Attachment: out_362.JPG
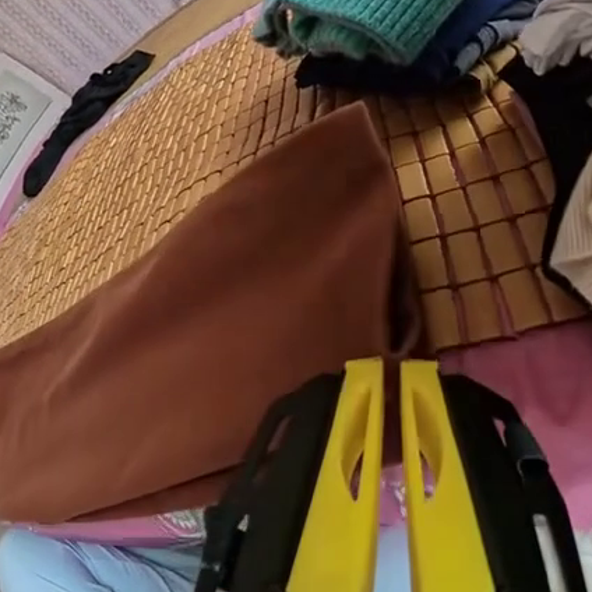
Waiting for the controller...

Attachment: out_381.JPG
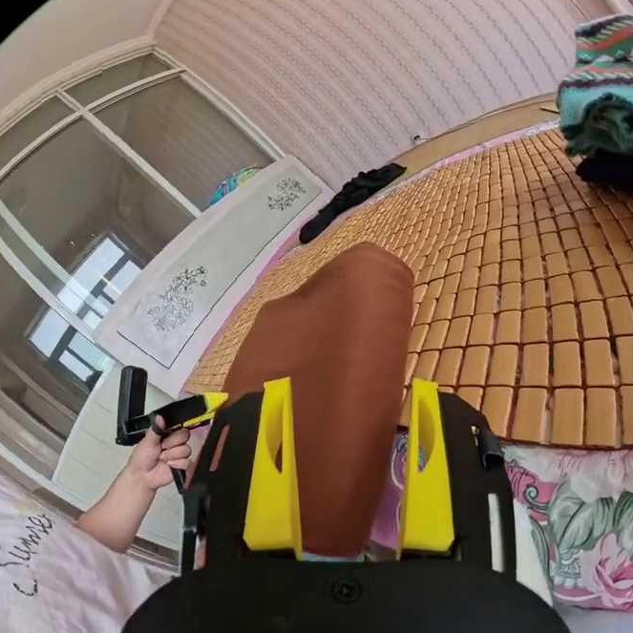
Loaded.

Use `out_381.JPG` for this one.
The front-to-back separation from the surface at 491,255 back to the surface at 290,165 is 1.732 m.
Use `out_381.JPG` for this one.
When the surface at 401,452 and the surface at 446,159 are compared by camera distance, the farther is the surface at 446,159.
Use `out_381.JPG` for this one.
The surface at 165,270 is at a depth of 1.389 m.
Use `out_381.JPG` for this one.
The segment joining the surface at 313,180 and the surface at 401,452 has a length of 2.258 m.
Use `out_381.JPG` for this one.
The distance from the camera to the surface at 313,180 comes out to 2.090 m.
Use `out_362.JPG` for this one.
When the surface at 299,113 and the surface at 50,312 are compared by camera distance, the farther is the surface at 50,312.
